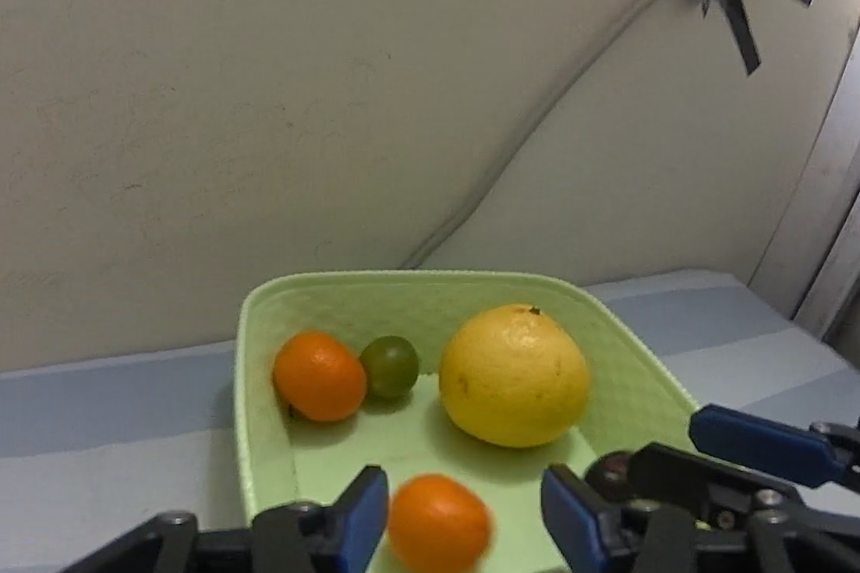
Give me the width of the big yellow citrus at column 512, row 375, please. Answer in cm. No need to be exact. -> 6
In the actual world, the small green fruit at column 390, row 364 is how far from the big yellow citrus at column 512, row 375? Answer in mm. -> 62
